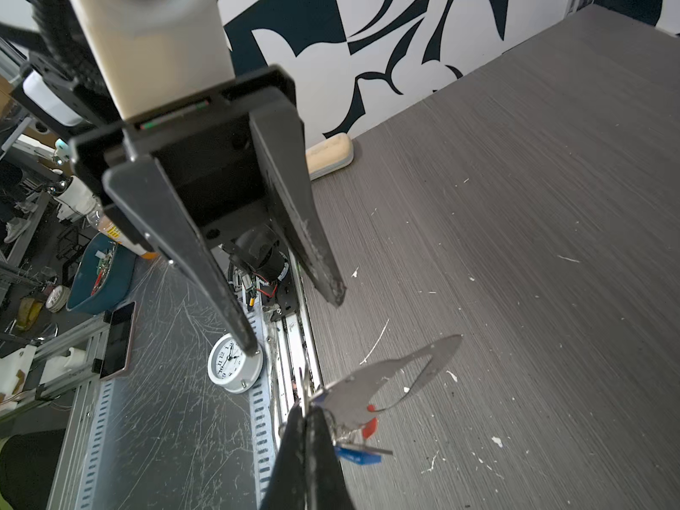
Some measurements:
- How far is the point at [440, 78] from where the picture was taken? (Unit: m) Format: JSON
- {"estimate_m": 0.72}
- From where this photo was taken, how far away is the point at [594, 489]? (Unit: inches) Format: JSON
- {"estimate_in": 12}
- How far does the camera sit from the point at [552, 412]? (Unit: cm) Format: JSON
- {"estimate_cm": 35}
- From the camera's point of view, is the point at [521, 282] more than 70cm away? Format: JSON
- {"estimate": false}
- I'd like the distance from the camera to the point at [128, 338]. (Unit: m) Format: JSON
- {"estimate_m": 0.59}
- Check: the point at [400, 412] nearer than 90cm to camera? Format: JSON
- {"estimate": true}
